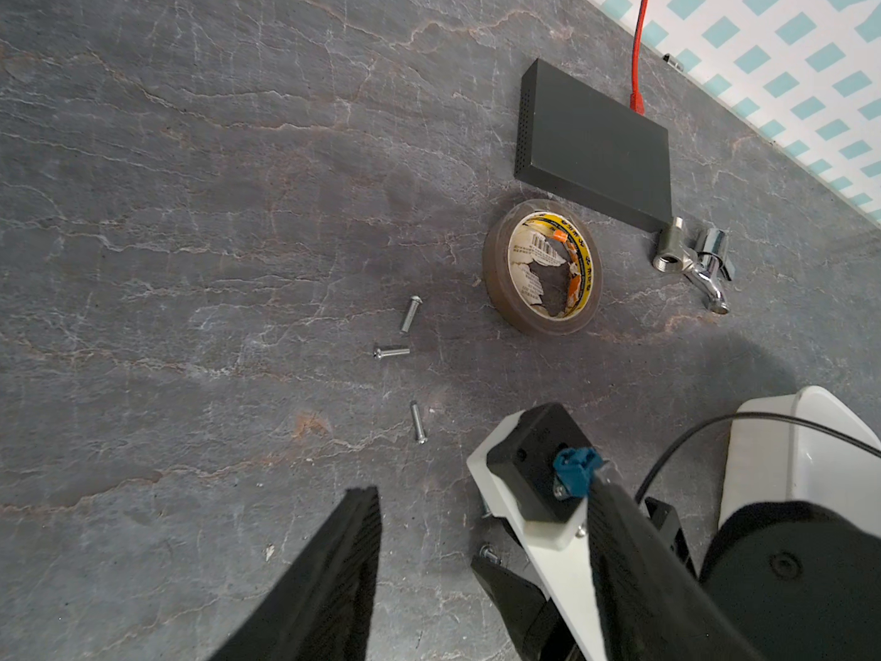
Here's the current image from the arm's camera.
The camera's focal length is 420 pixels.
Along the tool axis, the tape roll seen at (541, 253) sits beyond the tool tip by 0.236 m.
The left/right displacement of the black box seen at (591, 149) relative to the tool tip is 0.099 m right.
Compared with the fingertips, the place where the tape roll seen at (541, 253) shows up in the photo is higher.
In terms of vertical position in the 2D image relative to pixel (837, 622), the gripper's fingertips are further up.
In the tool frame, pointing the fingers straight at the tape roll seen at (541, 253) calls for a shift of 0.050 m right and 0.045 m down.
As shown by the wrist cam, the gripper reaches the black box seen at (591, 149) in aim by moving up.
